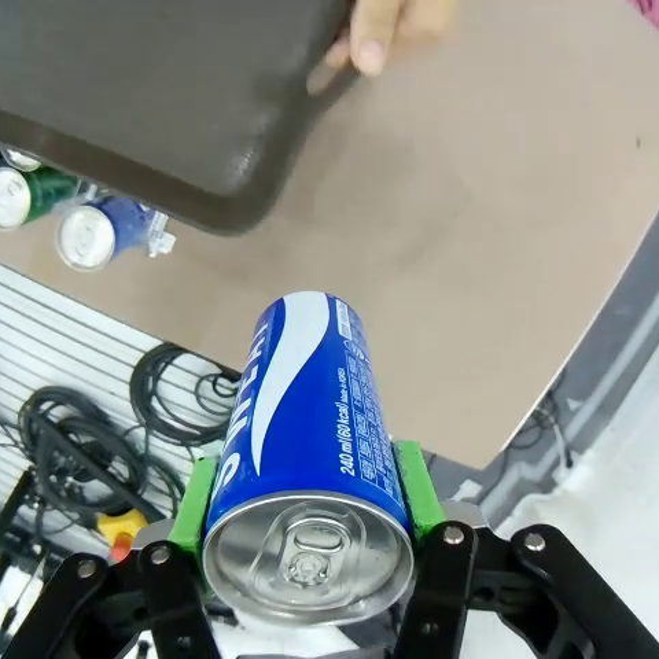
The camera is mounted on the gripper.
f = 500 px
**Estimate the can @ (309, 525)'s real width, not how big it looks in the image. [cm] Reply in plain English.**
roughly 4.4 cm

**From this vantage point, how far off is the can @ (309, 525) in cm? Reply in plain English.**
Maybe 10.4 cm.

